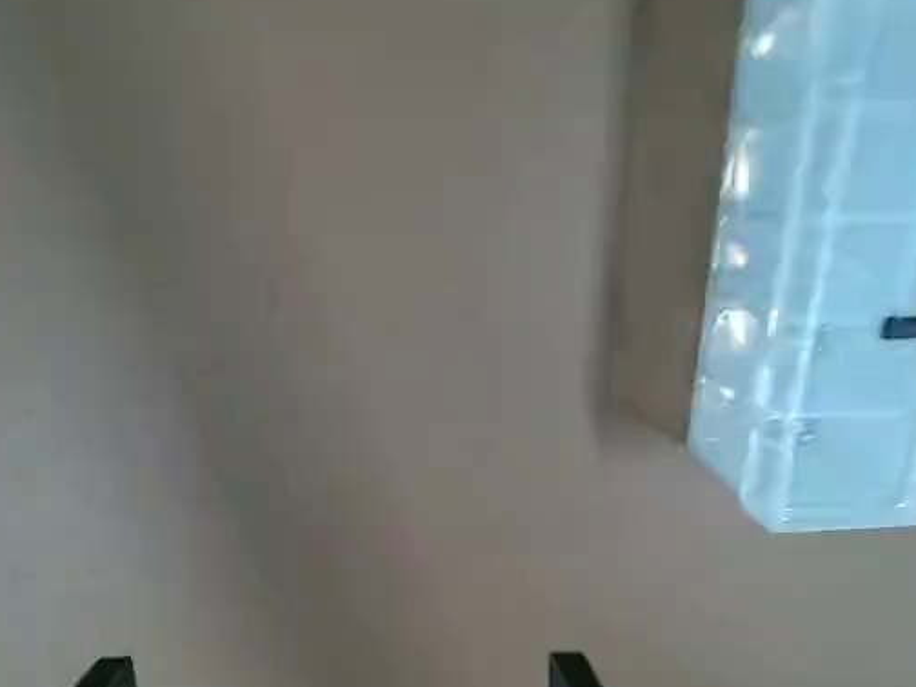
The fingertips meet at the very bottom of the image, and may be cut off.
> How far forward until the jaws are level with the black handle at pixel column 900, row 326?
26.0 cm.
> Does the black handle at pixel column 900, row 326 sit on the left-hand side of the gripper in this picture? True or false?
False.
